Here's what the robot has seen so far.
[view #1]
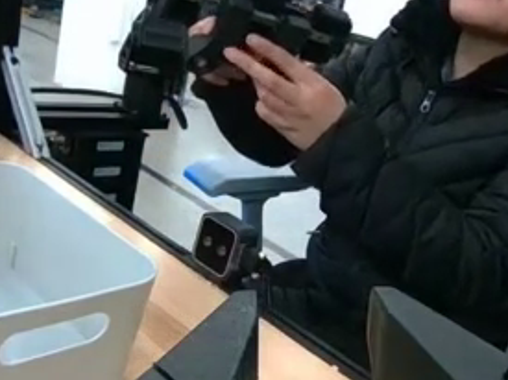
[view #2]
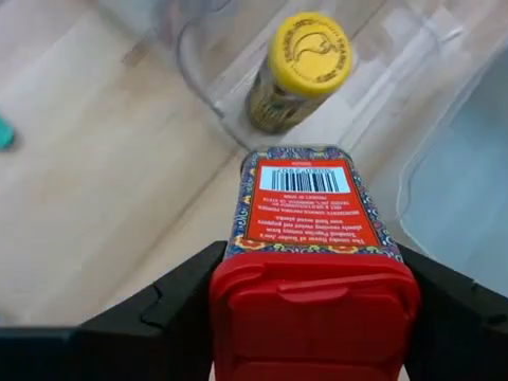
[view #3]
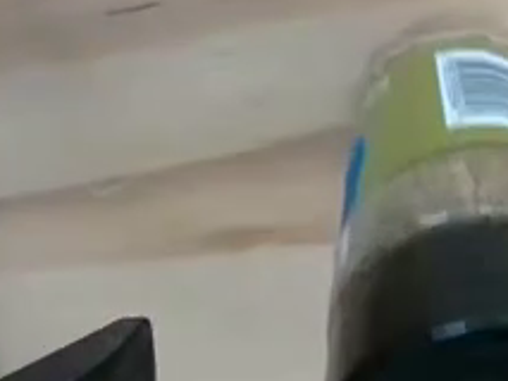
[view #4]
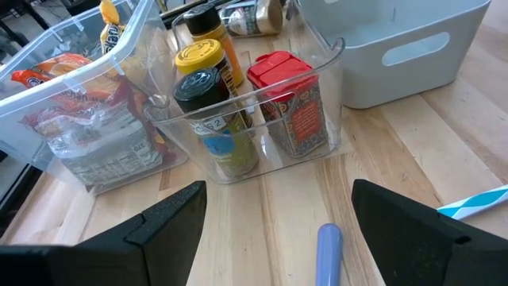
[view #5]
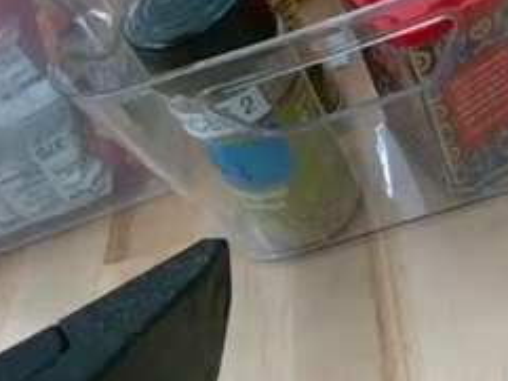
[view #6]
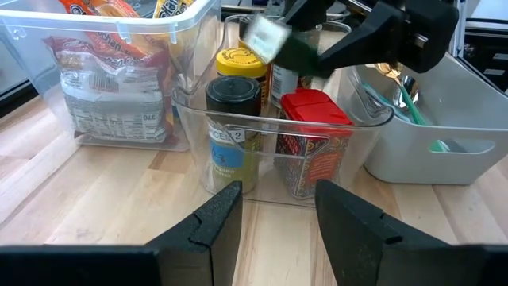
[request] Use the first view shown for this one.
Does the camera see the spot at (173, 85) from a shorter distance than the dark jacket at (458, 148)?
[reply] Nope.
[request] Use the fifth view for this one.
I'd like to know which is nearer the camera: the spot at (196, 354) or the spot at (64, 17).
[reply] The spot at (196, 354).
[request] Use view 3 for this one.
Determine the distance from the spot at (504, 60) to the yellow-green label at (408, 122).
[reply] 3.4 cm.
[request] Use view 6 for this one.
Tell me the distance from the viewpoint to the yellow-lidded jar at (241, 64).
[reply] 23.2 cm.
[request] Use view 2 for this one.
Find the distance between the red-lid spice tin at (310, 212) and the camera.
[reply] 9.3 cm.
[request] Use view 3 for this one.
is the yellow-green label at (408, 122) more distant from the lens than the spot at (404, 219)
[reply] Yep.
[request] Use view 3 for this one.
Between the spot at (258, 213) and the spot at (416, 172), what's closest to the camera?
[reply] The spot at (416, 172).
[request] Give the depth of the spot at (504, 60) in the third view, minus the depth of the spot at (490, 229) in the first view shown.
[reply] -40.4 cm.
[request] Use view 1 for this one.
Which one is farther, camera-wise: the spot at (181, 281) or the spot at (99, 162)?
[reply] The spot at (99, 162).
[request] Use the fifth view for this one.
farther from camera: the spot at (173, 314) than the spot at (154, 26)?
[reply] Nope.
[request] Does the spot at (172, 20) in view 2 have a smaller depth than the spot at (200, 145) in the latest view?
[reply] Nope.
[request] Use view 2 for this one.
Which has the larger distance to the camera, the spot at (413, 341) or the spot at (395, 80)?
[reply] The spot at (395, 80).
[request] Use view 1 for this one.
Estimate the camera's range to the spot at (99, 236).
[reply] 38.4 cm.
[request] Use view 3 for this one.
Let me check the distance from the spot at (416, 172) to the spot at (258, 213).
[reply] 9.5 cm.
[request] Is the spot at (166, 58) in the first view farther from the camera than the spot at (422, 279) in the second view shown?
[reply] Yep.
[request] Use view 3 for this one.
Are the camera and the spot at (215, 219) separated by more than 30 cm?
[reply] Nope.
